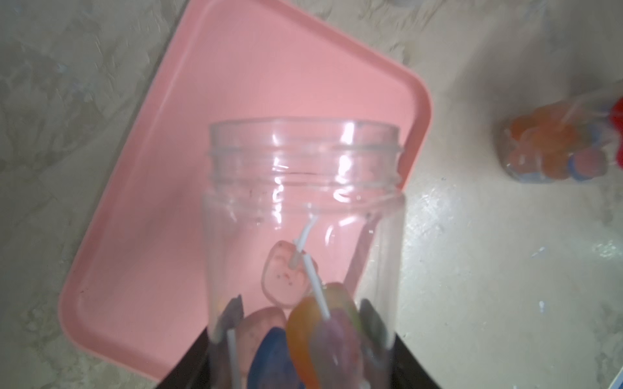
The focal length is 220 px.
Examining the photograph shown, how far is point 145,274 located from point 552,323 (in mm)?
371

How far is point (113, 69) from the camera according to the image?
177 mm

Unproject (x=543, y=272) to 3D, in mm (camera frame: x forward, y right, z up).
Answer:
(206, 230, -74)

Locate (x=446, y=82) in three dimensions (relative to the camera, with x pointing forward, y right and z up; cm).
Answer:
(19.6, 13.1, 8.9)

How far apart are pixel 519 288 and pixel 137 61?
15.30 inches

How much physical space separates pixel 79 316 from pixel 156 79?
0.613ft

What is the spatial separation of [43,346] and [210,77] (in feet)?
0.812

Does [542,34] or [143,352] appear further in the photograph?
[542,34]

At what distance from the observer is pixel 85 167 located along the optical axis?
17.7cm

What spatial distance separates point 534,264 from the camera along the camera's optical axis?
0.206 metres

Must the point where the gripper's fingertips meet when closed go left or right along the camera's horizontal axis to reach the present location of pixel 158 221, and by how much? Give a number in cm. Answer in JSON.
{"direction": "left", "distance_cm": 11.6}

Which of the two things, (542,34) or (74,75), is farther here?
(542,34)

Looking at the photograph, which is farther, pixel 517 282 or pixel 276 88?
pixel 517 282

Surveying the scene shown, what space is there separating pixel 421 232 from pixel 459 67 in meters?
0.144

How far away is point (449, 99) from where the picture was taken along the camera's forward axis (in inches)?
7.74

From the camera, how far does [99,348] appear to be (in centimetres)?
17.2

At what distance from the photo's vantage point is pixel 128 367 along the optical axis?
17.2 centimetres

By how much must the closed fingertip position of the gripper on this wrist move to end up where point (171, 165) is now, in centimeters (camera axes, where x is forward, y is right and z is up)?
(8.3, -10.6, 6.8)

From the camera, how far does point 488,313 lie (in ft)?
0.667

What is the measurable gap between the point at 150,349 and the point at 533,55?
16.39 inches

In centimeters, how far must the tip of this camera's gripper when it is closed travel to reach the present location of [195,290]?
12.6

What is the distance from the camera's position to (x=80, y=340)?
6.69 inches

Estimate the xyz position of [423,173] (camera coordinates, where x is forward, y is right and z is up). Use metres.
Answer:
(0.196, 0.110, 0.012)

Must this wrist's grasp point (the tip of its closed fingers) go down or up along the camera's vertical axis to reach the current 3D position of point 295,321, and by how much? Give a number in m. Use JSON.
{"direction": "up", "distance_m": 0.027}

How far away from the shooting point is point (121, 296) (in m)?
0.177
